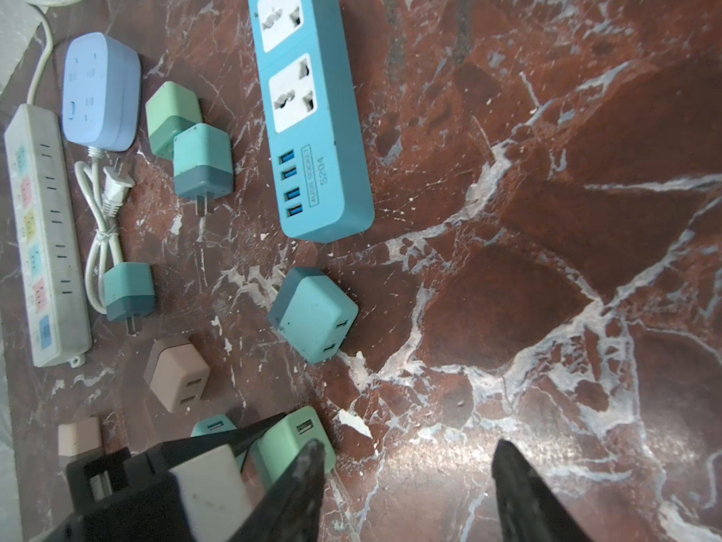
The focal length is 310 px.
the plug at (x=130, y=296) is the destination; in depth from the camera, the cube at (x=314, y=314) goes farther
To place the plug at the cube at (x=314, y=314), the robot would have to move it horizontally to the right in the image.
